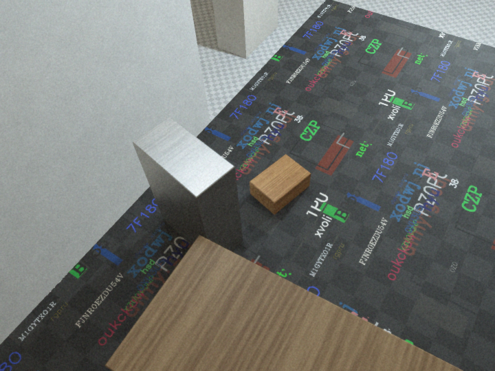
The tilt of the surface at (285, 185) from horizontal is 0°.
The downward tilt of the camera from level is 54°.
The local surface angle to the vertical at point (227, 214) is 0°.
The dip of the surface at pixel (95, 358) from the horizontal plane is 0°.
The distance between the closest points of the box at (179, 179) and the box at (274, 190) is 0.052 m.
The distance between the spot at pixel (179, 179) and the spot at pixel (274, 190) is 0.159 m.
